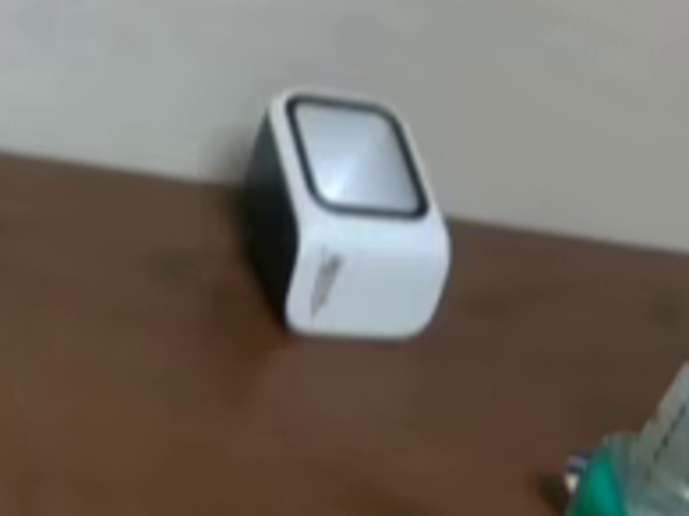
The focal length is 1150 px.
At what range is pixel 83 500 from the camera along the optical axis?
17.68 inches

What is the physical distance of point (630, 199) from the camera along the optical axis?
0.82 m

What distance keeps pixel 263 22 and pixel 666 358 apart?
1.019 feet

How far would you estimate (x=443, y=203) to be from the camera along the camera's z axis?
2.538 ft

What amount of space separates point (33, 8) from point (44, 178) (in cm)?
9.7

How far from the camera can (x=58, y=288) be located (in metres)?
0.56

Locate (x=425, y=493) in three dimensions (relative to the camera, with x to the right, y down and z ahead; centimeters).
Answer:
(3.4, 10.6, 52.7)

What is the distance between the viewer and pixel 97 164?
684 mm

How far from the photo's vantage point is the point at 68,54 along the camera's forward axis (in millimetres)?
644

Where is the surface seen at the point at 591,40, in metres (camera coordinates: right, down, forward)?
(0.150, -0.136, 0.738)

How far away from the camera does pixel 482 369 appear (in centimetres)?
63.0

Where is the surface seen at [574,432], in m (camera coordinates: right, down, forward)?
(0.115, 0.090, 0.609)

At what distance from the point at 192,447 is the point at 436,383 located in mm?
156

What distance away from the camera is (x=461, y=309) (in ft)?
2.23

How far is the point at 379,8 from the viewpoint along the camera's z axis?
68.6 centimetres

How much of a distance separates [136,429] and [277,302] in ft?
0.42
